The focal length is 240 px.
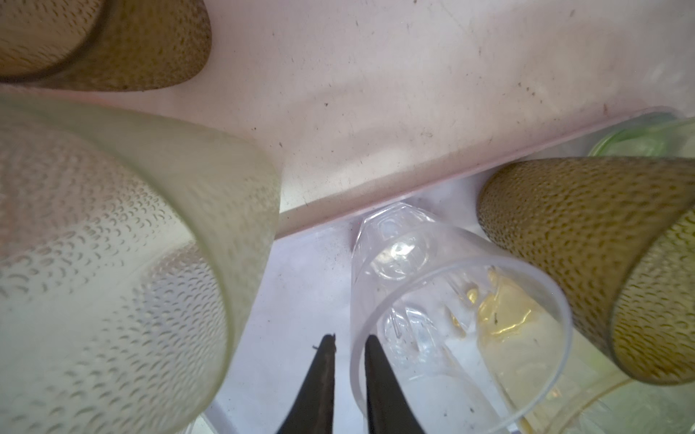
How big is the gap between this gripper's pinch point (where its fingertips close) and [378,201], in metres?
0.090

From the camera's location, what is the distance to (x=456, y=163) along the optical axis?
15.9 cm

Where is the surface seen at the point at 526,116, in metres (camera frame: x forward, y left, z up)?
(0.154, -0.112, 0.057)

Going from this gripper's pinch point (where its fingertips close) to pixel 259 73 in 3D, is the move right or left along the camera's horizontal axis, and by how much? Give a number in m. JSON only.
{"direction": "left", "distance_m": 0.049}

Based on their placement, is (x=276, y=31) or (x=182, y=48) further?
(x=276, y=31)

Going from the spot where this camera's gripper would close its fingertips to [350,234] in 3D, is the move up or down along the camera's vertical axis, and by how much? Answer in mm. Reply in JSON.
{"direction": "up", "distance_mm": 37}

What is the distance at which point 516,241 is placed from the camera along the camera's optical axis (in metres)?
0.121

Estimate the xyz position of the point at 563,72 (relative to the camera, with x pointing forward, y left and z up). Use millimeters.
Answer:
(148, -130, 80)

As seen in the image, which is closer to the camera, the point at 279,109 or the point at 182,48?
the point at 182,48

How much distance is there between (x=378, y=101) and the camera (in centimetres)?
14.3

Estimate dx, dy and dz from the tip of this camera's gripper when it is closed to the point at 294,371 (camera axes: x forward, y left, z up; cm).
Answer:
(10.6, 4.4, -7.1)

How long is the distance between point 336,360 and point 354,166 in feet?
0.486

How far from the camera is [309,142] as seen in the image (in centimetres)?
14.8

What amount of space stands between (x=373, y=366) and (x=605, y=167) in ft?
0.380

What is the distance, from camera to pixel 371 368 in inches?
2.95

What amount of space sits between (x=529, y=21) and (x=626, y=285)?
0.457 feet

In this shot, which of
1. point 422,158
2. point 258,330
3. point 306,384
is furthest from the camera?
point 258,330

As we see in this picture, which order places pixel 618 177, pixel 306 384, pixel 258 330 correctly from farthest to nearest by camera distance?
1. pixel 258 330
2. pixel 618 177
3. pixel 306 384

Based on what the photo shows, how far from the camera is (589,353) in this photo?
110 millimetres

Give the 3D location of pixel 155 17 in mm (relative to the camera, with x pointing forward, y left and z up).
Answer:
(79, 63, 59)

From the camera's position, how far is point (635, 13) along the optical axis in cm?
14.2

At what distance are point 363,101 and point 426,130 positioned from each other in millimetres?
43

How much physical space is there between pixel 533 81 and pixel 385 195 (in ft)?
0.358

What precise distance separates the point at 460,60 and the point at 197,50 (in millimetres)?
138

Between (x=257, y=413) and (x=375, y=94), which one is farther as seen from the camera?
(x=257, y=413)

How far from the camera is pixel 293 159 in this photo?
0.150m

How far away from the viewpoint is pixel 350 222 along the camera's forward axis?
0.164 meters
